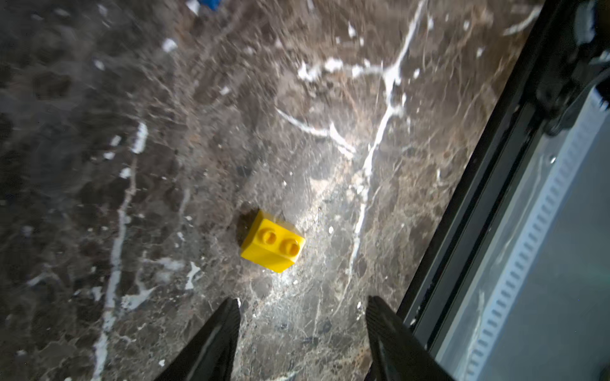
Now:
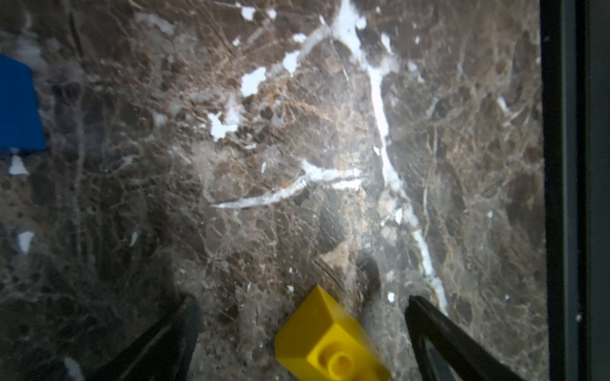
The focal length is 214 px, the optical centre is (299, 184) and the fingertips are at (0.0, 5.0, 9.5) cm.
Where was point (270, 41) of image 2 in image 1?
[353, 53]
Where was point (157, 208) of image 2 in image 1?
[247, 86]
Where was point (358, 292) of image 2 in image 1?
[316, 214]
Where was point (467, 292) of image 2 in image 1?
[369, 258]
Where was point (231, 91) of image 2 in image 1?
[320, 60]
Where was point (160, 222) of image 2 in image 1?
[244, 94]
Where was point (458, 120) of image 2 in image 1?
[414, 164]
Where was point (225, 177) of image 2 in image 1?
[290, 98]
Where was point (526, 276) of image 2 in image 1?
[401, 273]
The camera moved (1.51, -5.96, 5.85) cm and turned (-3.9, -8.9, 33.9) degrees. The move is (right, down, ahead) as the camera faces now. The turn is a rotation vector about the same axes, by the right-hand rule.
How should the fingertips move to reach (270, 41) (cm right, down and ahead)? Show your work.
In image 1: (353, 53)
Lens distortion: small, but non-square pixels can throw off triangulation
Estimated depth ≈ 9.8 cm
Right of the camera ≈ -1.3 cm
Down from the camera ≈ -6.2 cm
From the fingertips = (right, down, depth) - fingertips = (-1.3, -6.2, 9.8) - (0.0, 5.0, 9.5) = (-1.3, -11.2, 0.3) cm
Between the fingers? no
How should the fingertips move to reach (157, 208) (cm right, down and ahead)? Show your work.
In image 1: (247, 86)
Lens distortion: small, but non-square pixels can throw off triangulation
Estimated depth ≈ 9.4 cm
Right of the camera = (x - centre x) * depth / focal length = (157 - 299) * 9.4 / 214 = -6.2 cm
Down from the camera = (y - centre y) * depth / focal length = (208 - 184) * 9.4 / 214 = 1.1 cm
From the fingertips = (right, down, depth) - fingertips = (-6.2, 1.1, 9.4) - (0.0, 5.0, 9.5) = (-6.2, -3.9, -0.1) cm
Between the fingers? no
